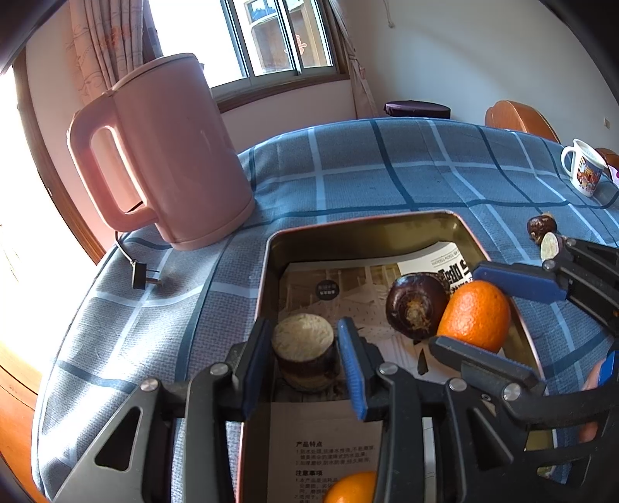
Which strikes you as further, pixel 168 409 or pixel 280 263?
pixel 280 263

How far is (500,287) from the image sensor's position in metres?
0.093

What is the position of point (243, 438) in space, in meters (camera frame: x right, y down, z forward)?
(-0.025, 0.074, 0.079)

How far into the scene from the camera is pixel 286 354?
0.331 feet

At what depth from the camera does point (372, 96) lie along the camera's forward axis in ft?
5.980

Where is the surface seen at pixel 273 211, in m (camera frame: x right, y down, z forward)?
(-0.036, -0.066, 0.286)

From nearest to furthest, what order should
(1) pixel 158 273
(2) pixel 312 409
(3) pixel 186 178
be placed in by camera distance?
(2) pixel 312 409
(3) pixel 186 178
(1) pixel 158 273

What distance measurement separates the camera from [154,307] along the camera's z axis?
0.691 feet

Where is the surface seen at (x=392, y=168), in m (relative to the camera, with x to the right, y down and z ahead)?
(0.129, -0.138, 0.305)

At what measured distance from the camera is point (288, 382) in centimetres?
12.5

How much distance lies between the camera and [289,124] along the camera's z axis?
4.312 feet

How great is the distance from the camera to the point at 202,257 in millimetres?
253

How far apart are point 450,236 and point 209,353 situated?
20.7 centimetres

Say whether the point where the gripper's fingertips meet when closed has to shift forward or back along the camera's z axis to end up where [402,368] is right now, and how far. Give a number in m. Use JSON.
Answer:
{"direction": "back", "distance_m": 0.055}

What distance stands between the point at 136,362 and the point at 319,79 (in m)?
1.972

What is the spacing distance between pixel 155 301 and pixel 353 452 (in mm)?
230

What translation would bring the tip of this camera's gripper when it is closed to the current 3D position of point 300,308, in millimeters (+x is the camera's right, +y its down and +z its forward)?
(-1, -2, 47)

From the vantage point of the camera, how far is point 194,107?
19.2 cm

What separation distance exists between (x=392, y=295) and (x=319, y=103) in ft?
6.024

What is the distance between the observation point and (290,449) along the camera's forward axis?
0.106 m

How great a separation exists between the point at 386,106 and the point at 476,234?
200.4 cm

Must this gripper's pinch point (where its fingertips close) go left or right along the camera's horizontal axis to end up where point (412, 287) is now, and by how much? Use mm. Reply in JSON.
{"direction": "right", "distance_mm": 67}

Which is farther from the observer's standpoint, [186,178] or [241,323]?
[186,178]

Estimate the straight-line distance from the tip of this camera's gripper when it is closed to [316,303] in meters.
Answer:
0.048

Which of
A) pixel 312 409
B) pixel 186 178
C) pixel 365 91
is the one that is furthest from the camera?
pixel 365 91

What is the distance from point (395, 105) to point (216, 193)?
6.563 feet
